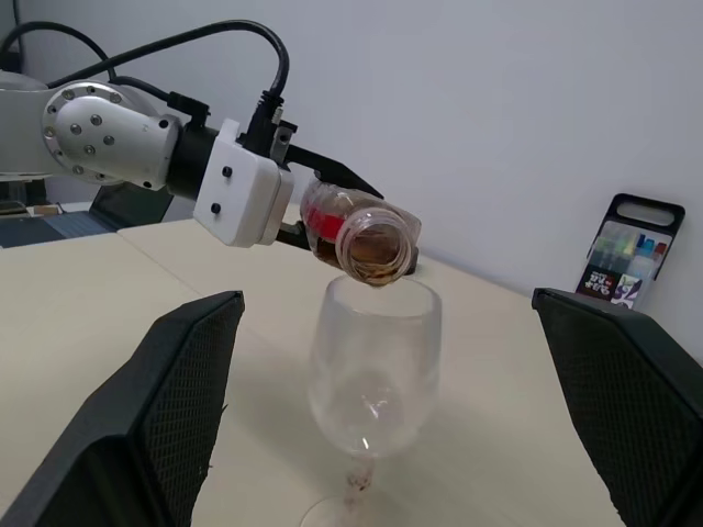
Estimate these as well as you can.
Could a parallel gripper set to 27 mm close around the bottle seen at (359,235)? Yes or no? No
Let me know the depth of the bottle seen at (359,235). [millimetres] 213
